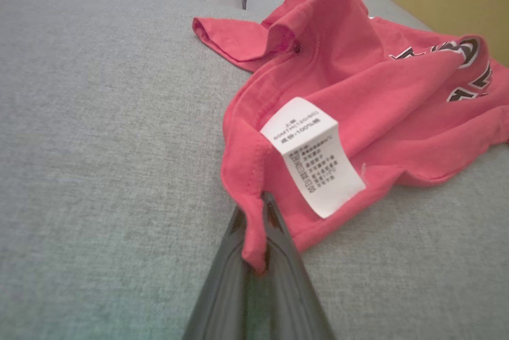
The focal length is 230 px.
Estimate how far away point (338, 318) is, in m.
0.083
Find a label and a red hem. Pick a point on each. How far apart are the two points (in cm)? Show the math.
Label: at (312, 156), depth: about 9.6 cm
Red hem: at (256, 222), depth: about 8.0 cm
Gap in the image plane: about 3.4 cm
Depth gap = 9.6 - 8.0 = 1.6 cm
Total distance = sqrt(gap in the image plane^2 + depth gap^2) = sqrt(3.4^2 + 1.6^2) = 3.8 cm
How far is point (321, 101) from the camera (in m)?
0.126
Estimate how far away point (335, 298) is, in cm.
8.7
